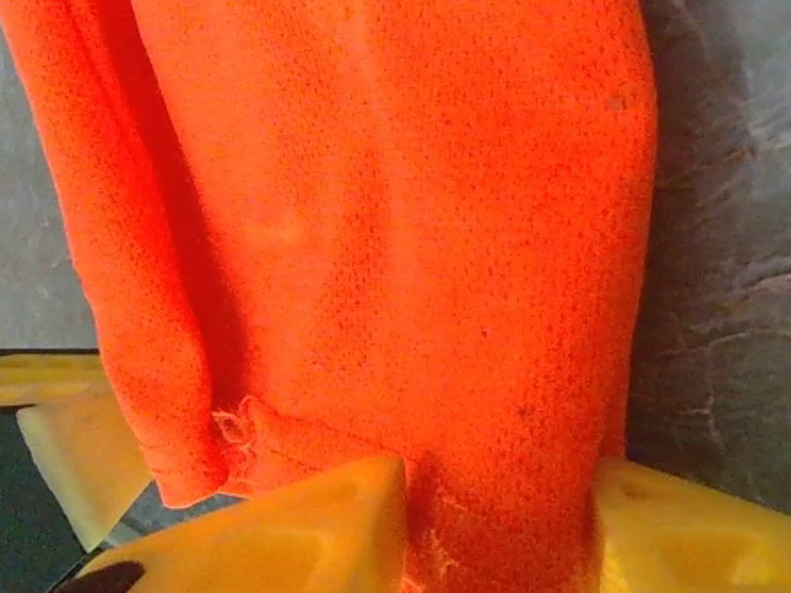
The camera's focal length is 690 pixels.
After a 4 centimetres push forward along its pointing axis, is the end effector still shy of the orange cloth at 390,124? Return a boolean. false
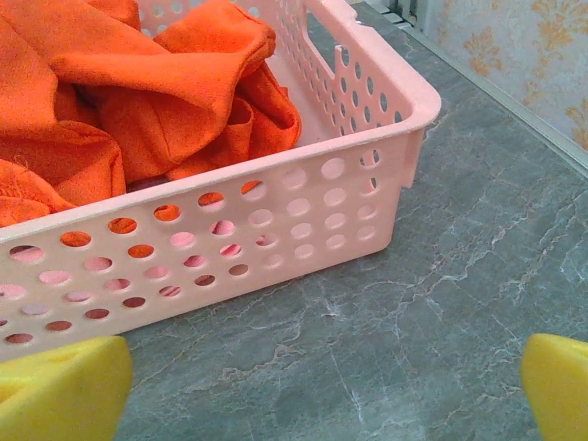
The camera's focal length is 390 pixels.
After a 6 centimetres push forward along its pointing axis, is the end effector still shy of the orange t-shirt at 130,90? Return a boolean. true
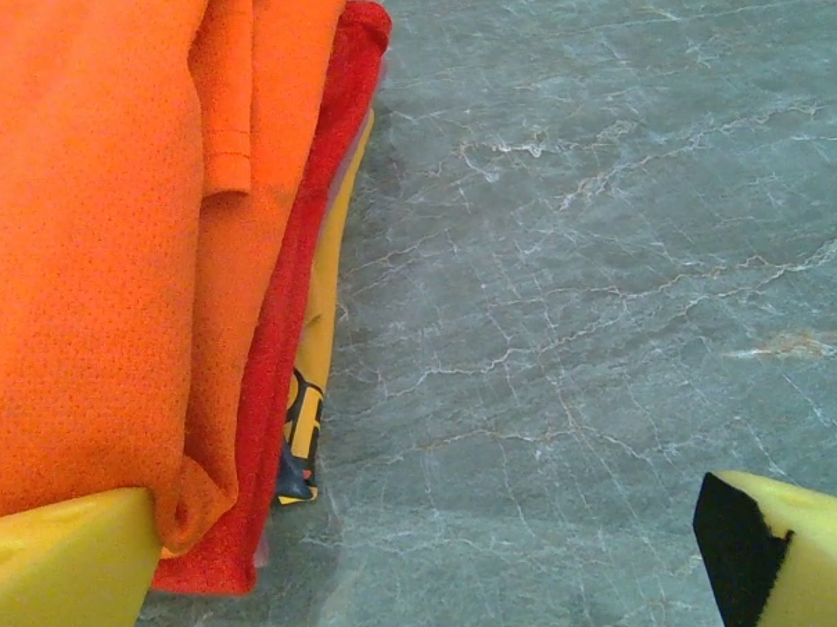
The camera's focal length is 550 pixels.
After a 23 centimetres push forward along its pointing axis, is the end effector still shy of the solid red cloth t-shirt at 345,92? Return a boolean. false
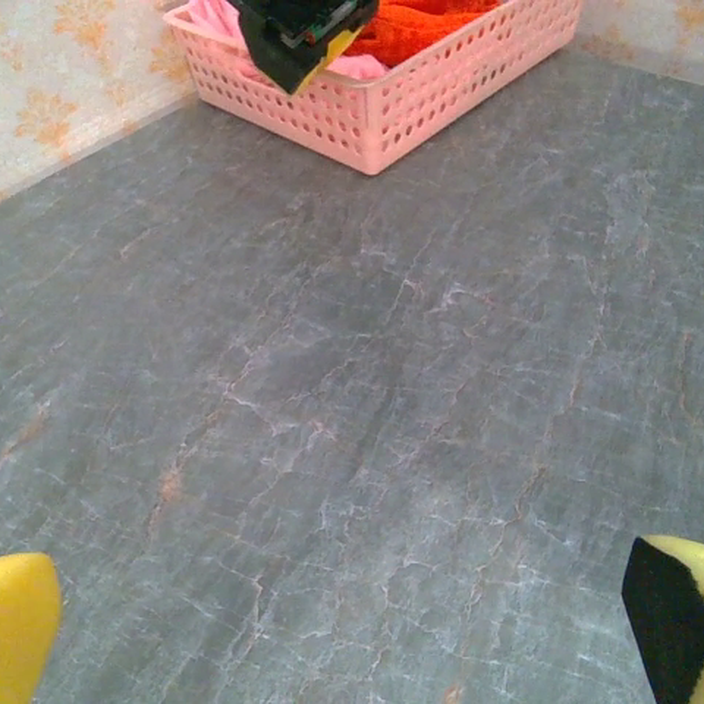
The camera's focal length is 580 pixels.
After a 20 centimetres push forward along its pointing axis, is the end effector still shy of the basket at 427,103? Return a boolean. true
